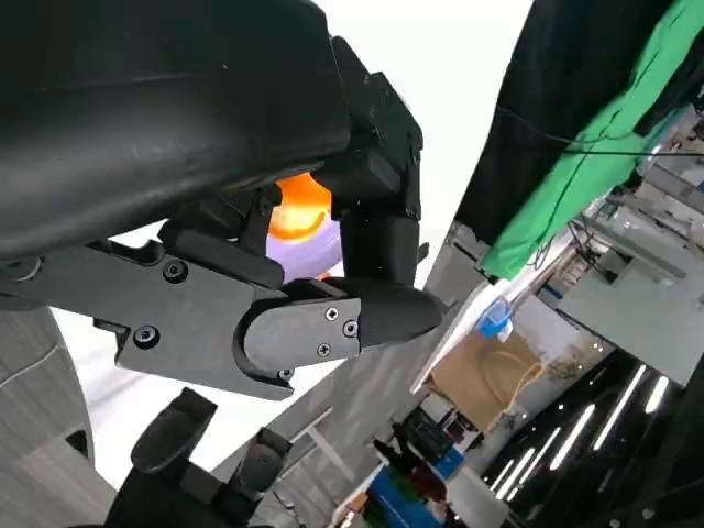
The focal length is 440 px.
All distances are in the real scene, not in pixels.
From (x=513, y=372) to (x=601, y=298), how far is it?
324 mm

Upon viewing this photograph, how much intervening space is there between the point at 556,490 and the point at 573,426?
765 mm

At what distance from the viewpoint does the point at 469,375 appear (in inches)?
51.09

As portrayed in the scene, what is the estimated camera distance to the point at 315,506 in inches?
152.12

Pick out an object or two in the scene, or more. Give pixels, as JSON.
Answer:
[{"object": "plate", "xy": [288, 250]}, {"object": "bread", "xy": [300, 209]}]

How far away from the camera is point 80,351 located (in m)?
0.298

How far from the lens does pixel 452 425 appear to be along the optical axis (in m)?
5.435

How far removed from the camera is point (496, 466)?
18.009 ft

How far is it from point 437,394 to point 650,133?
0.909 m

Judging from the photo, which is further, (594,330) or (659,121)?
(594,330)

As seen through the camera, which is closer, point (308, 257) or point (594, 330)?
point (308, 257)

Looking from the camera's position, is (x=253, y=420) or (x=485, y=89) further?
(x=253, y=420)

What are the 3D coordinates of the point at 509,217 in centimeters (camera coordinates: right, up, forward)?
(30.0, 9.6, 85.7)

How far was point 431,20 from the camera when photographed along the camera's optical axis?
1.167 ft

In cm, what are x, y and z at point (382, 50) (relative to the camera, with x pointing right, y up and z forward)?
(1.9, 16.8, 33.4)

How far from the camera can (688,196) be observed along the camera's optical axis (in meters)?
4.868

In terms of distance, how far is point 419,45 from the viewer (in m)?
0.366

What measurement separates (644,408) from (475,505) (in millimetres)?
2195
